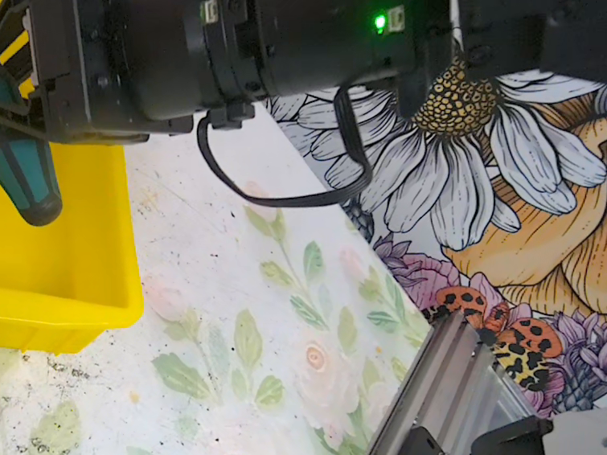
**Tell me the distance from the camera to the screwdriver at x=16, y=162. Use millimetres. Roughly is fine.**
246

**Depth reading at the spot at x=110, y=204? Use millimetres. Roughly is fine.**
361

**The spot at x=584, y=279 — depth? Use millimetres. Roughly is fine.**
671

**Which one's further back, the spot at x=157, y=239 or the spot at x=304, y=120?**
spot at x=304, y=120

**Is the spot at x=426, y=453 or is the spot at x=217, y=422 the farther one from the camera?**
spot at x=426, y=453

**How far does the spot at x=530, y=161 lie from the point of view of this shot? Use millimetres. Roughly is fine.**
656

